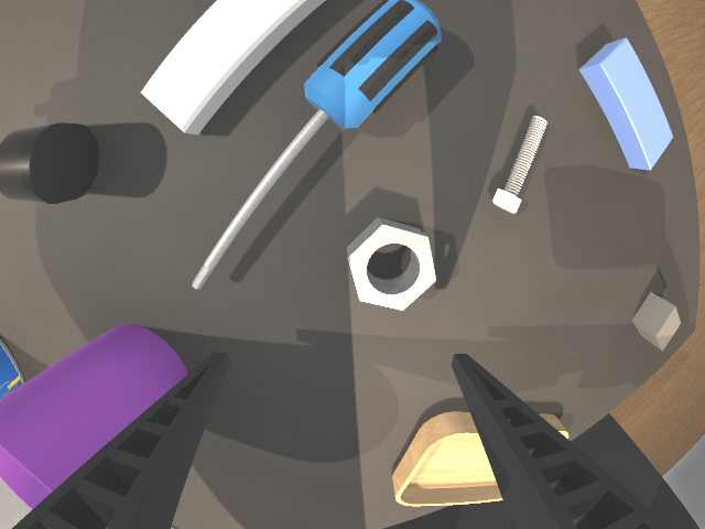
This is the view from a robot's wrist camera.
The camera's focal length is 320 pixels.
### Does the robot need to move its hand up or down, as its camera sees things, to point at the bolt at (521, 166)?
up

### How far do I shift left or right to line up with the tray at (448, 464) (m)?
0.058 meters right

### By how much, and which way, is the surface at (263, 54) off to the side of the gripper (m)?
0.025 meters left

### which one closer to gripper, the surface at (483, 72) or the screwdriver at (350, 88)?
the screwdriver at (350, 88)

### In the wrist camera, up or down from the end effector centerline, how far is the tray at (448, 464) (m)?
0.092 meters down

### How far forward until the jaws are level with the block at (219, 56) (m)?
0.012 meters

